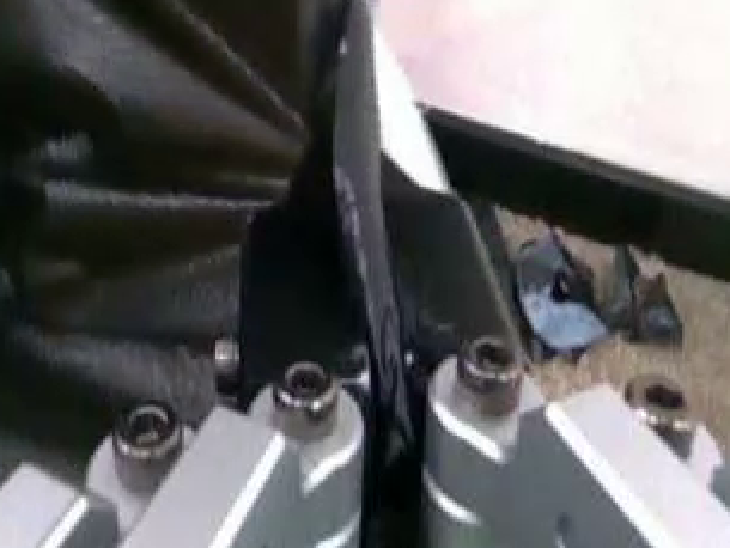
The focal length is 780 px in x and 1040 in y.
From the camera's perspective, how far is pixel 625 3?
44.6cm

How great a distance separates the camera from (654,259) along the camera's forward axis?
60.5cm

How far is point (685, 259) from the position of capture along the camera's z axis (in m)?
0.603

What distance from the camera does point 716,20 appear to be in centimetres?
44.6

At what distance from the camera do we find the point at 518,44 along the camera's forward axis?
0.473 m

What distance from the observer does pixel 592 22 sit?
1.497ft

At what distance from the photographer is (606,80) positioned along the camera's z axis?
48.3cm

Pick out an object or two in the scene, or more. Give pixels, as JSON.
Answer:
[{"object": "bag", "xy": [350, 218]}]
